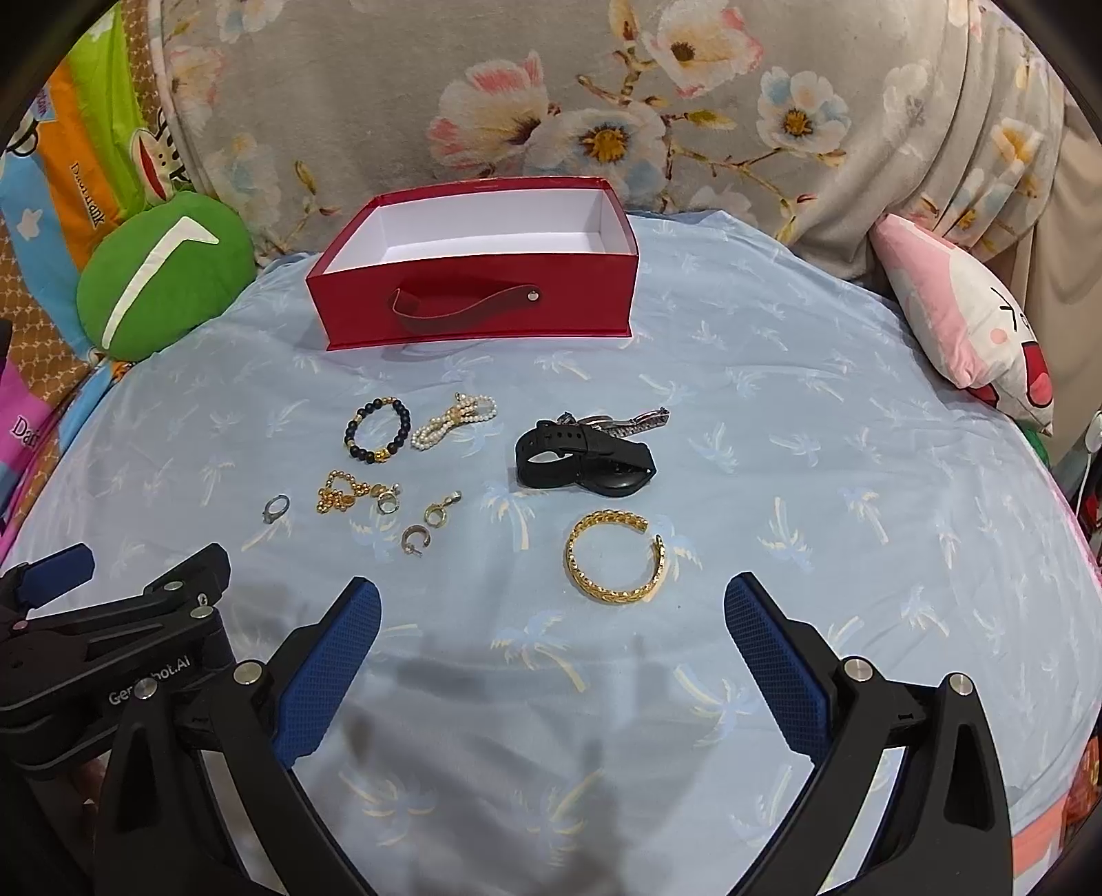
Which lies at a shorter distance from the camera: the black watch or the floral blanket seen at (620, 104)? -> the black watch
I need the actual distance from the black watch seen at (586, 455) to the floral blanket, not the on-screen one. -> 53.6 centimetres
I'm about to grab the black watch. How wide is it? -> 3.9 centimetres
Guess the length of the black watch. -> 9.2 centimetres
What's the camera depth reading for the open red box? -> 36.7 centimetres
